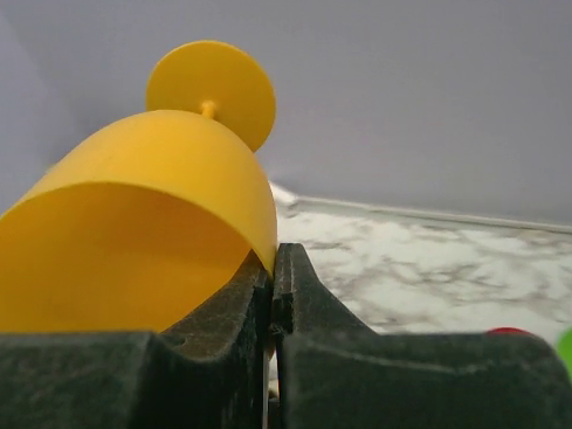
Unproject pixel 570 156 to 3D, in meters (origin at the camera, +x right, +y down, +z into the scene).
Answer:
(0.418, -0.086, 0.658)

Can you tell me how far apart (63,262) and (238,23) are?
1.994 ft

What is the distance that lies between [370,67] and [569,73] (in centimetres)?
26.0

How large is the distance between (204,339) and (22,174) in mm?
964

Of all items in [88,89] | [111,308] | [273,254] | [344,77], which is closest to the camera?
[273,254]

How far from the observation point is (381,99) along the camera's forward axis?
69.6 centimetres

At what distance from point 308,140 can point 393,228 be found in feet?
0.712

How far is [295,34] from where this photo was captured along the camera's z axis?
66.3cm

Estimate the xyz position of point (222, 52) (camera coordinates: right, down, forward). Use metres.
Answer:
(-0.033, -0.084, 0.236)

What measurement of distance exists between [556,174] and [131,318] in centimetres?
71.0

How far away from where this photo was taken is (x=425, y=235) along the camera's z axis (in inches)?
31.14

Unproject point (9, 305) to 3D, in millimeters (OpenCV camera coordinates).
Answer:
(-80, 26, 136)

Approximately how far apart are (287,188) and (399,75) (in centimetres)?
35.3

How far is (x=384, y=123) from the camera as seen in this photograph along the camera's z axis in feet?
2.391

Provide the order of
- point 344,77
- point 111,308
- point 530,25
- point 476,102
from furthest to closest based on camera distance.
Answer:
1. point 344,77
2. point 476,102
3. point 530,25
4. point 111,308

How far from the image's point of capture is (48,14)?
2.600 ft

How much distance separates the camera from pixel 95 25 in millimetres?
776

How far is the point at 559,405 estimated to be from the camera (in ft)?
0.103

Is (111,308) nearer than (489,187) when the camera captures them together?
Yes

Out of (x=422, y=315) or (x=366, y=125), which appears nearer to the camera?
(x=422, y=315)

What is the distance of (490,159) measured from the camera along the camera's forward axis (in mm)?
710

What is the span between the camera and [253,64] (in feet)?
0.789

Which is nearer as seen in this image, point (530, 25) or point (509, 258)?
point (530, 25)
